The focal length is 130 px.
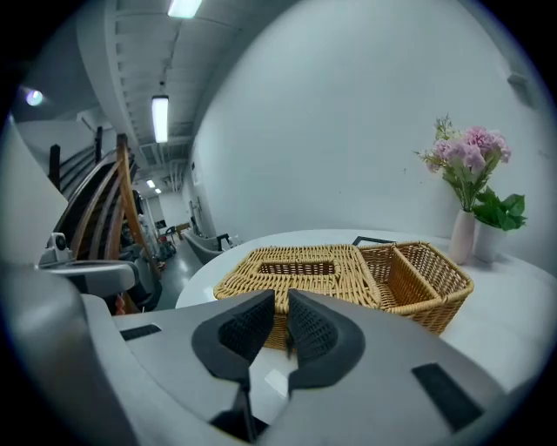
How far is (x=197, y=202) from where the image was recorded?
3.119 meters

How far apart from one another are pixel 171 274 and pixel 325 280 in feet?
9.374

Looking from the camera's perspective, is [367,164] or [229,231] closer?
[367,164]

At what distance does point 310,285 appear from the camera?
13.9cm

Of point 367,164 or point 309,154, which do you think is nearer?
point 367,164

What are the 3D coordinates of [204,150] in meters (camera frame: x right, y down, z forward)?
(-1.215, -1.180, 1.763)

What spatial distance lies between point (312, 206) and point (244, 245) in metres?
0.383

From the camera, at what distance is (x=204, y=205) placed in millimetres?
2603

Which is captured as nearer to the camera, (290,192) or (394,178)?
(394,178)

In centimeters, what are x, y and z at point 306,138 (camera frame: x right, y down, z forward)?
(12.6, -41.5, 56.2)

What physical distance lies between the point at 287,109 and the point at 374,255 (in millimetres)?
777

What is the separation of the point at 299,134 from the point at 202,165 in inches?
84.83

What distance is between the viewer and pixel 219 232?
226.8cm

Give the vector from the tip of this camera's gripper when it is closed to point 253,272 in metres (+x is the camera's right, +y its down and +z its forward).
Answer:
(-0.030, 0.014, 0.070)

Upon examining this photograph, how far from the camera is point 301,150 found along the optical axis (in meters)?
0.605

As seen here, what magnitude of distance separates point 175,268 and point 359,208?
3088 mm

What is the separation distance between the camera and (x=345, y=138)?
17.30 inches

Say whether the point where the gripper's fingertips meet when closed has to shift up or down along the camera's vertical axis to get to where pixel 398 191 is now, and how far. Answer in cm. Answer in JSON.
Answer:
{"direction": "up", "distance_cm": 17.0}

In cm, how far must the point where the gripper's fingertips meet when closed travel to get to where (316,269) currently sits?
9.5

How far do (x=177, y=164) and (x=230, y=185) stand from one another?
3.506 m

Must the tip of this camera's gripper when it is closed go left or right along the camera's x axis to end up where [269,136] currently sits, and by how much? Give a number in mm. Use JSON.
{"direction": "left", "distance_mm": 62}

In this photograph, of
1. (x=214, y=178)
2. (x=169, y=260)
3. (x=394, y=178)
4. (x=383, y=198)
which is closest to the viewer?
(x=394, y=178)

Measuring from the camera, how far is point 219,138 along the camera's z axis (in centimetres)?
124.8

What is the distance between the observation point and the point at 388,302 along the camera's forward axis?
0.163 m

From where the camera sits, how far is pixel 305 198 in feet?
2.244

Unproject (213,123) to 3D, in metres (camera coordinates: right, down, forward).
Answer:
(-0.822, -1.245, 1.283)

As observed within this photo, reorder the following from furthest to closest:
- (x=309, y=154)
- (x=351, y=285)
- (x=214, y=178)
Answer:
(x=214, y=178) > (x=309, y=154) > (x=351, y=285)
